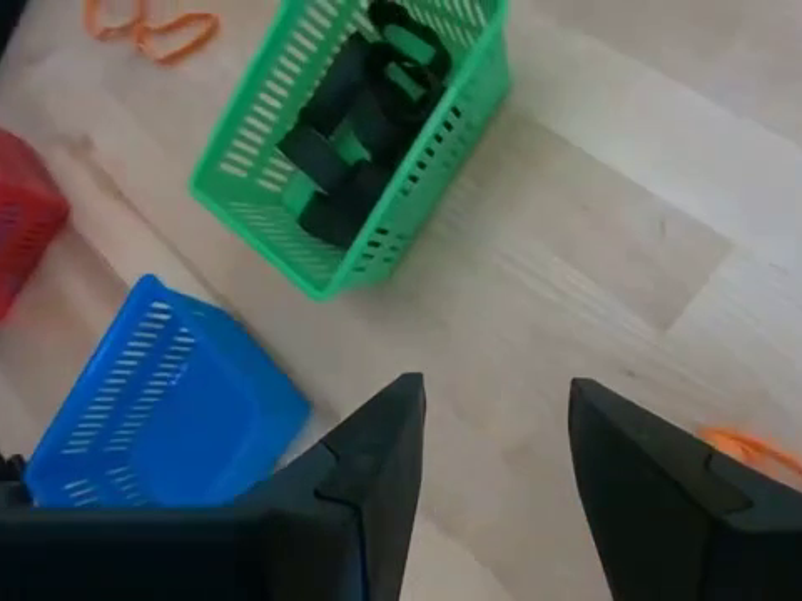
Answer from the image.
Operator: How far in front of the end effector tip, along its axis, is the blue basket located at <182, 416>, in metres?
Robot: The blue basket located at <182, 416>: 0.197 metres.
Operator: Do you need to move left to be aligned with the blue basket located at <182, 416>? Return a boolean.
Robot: true
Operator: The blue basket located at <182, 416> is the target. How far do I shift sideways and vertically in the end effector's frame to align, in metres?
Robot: You'd move 0.180 metres left and 0.130 metres down.
